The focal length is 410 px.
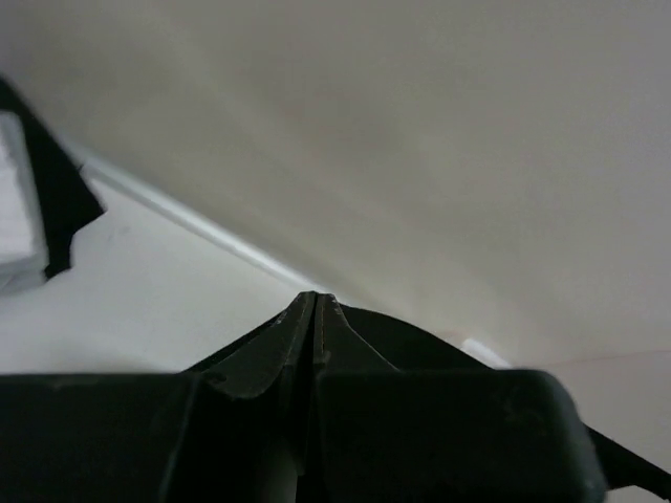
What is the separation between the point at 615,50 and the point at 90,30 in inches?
16.61

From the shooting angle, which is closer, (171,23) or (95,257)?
(171,23)

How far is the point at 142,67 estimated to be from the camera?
0.37 meters

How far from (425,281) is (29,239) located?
1.647ft

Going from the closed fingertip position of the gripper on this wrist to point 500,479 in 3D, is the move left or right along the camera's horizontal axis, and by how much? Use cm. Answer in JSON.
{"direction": "right", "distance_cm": 1.7}

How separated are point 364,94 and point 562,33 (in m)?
0.15

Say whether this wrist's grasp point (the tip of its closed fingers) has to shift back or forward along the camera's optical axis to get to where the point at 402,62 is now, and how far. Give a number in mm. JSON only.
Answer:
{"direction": "forward", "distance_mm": 180}

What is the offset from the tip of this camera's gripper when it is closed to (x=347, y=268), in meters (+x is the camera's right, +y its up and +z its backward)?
(0.036, -0.001, -0.488)

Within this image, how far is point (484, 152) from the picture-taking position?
1.300 feet

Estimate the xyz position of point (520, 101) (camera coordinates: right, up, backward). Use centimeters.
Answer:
(16.3, 13.2, -34.3)

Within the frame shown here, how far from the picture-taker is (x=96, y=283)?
45.2 cm

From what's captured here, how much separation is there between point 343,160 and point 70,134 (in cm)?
31.8

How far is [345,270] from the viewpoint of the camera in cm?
64.2

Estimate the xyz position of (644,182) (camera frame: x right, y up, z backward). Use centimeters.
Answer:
(31.4, 7.4, -40.1)

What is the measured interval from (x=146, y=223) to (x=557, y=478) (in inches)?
21.56

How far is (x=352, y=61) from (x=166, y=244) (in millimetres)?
332

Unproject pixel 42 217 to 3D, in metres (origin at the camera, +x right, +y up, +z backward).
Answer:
(-0.275, 0.038, -0.390)

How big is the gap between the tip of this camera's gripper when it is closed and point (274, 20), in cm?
26.3

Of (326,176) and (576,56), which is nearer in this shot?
(576,56)

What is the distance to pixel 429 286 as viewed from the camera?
0.65 meters

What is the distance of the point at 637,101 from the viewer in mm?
330

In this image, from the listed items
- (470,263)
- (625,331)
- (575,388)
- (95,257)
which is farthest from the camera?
(575,388)

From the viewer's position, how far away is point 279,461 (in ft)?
0.21

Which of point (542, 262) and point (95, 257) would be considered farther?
point (542, 262)

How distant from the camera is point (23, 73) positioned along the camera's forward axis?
1.317 ft

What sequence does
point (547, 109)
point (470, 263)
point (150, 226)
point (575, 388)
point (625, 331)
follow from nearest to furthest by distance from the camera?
point (547, 109) < point (150, 226) < point (470, 263) < point (625, 331) < point (575, 388)

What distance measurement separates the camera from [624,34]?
11.38 inches
